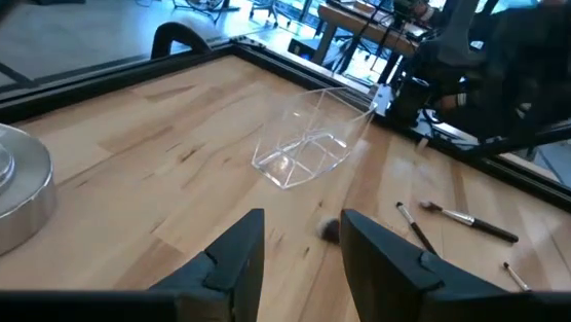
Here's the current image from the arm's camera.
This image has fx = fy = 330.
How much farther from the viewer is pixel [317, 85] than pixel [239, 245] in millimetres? 606 millimetres
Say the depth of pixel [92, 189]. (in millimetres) 295 millimetres
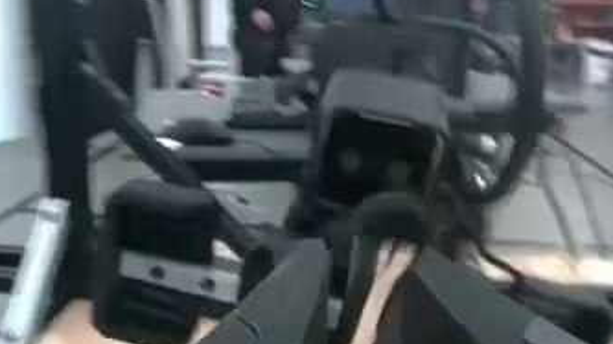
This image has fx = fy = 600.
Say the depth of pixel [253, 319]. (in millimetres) 74 millimetres
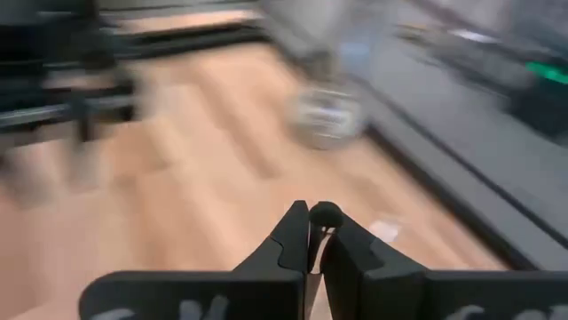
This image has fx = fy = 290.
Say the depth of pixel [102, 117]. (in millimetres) 251 millimetres
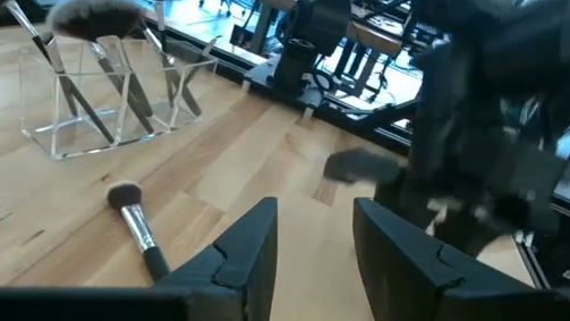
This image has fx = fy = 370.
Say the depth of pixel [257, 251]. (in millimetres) 72 millimetres
